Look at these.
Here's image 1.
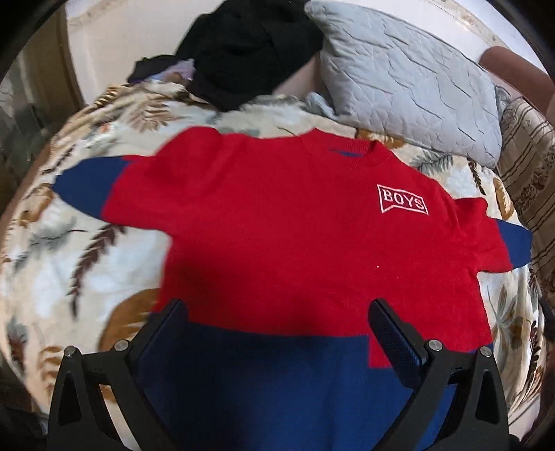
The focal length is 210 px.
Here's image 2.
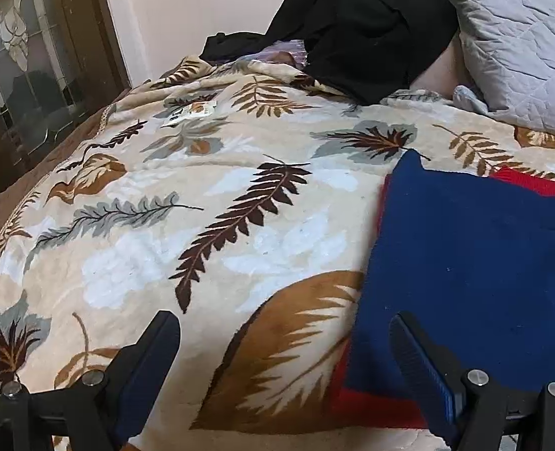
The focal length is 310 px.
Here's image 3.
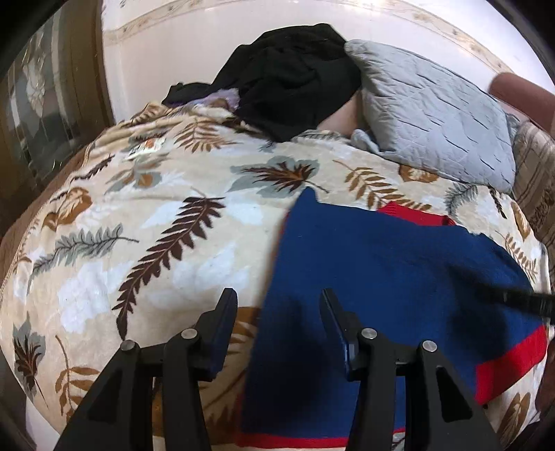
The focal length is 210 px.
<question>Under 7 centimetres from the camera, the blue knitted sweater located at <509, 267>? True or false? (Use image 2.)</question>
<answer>False.</answer>
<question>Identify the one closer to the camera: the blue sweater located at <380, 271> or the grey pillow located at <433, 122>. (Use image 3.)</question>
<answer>blue sweater</answer>
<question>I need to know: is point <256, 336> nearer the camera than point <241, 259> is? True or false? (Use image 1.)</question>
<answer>True.</answer>
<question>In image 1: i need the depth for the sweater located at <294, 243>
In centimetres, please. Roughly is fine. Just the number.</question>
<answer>21</answer>
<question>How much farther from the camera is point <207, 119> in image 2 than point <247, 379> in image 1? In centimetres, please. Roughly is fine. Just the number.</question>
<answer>34</answer>
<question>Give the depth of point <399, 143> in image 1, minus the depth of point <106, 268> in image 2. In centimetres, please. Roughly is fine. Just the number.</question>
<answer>10</answer>
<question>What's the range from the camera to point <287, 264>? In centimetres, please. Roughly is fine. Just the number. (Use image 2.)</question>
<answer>24</answer>
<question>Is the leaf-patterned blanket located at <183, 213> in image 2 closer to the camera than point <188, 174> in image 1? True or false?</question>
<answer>False.</answer>
